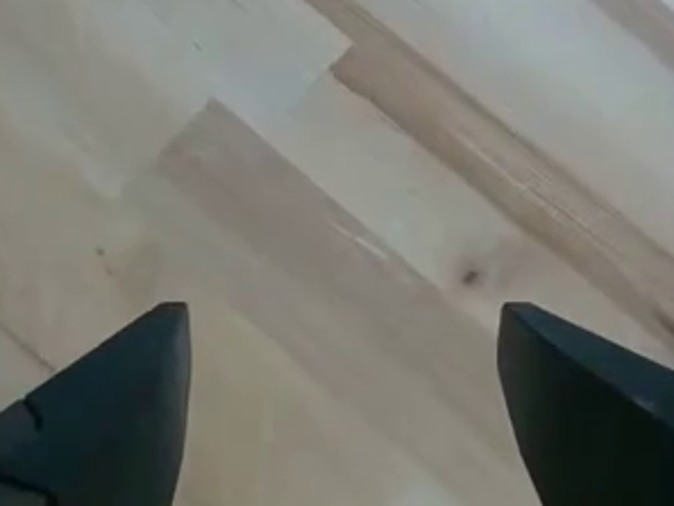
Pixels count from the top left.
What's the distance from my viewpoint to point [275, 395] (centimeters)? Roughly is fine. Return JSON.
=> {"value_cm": 21}
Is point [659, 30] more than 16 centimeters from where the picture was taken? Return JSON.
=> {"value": true}
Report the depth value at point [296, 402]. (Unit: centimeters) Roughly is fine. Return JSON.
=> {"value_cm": 21}
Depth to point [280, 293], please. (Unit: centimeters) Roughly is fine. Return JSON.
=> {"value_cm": 21}
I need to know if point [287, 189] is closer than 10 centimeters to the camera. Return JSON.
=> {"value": false}
